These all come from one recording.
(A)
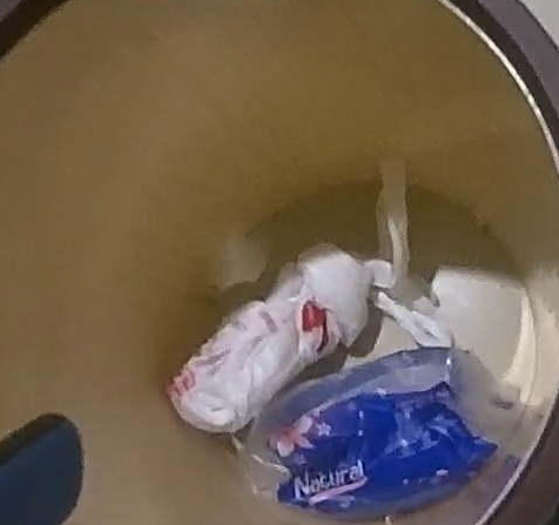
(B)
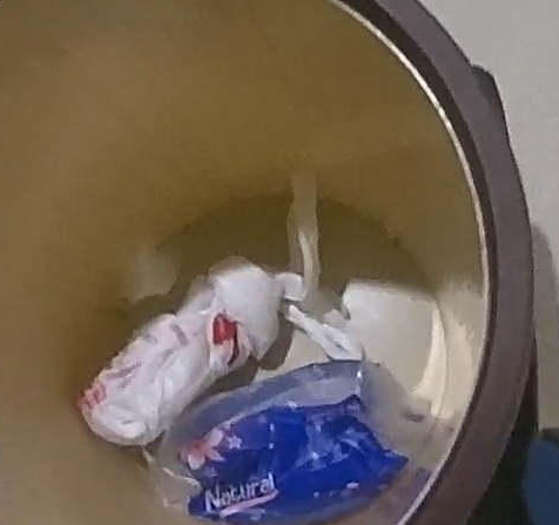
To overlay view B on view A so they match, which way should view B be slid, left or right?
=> right
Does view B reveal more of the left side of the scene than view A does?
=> no
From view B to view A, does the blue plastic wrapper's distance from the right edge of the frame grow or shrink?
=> shrink
